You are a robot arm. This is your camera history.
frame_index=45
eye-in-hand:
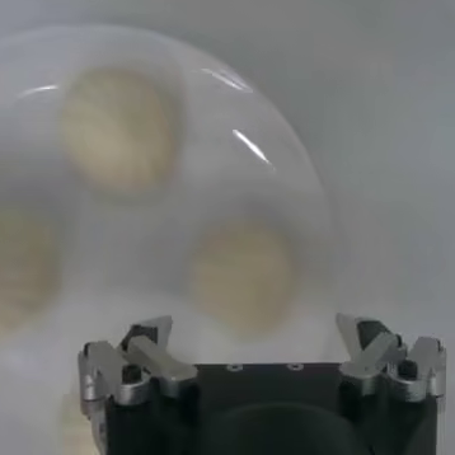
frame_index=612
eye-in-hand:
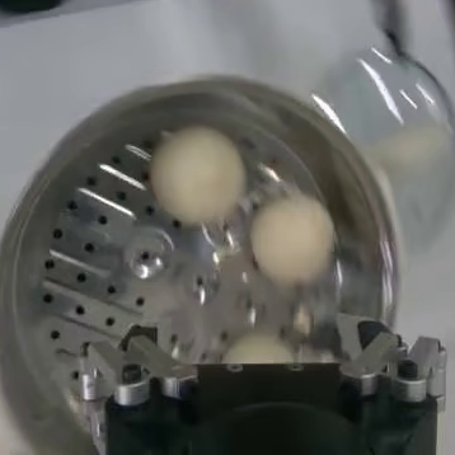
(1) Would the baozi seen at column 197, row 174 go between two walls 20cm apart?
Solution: Yep.
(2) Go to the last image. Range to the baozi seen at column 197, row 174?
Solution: 30.5cm.
